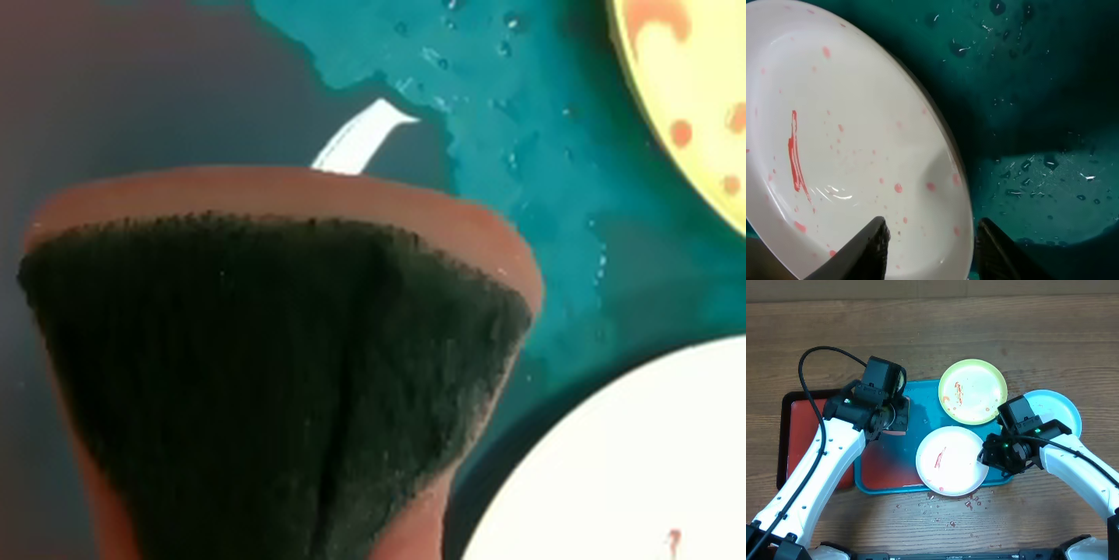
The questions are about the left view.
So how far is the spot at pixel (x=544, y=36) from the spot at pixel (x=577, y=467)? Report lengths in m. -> Straight line: 0.116 metres.
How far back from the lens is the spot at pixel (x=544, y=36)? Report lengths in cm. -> It's about 24.4 centimetres away.
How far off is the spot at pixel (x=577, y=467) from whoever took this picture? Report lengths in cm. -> 24.3 centimetres or so.
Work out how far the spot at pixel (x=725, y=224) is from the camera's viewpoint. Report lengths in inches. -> Close to 10.0 inches.
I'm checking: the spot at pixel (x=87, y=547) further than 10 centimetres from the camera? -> Yes
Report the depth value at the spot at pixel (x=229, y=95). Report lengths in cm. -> Roughly 22.8 centimetres from the viewpoint.
